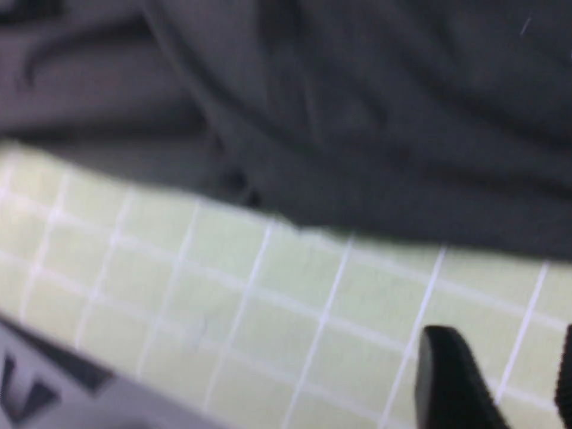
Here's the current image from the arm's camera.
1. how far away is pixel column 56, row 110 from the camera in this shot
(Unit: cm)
35.5 centimetres from the camera.
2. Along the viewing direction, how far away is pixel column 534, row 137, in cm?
It's roughly 25.0 centimetres from the lens.
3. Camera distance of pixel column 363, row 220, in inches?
Around 11.0 inches.
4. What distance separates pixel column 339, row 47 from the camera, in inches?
It's 11.4 inches away.
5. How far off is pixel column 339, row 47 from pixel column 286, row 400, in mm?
Straight line: 192 millimetres.
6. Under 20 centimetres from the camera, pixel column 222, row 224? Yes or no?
No.
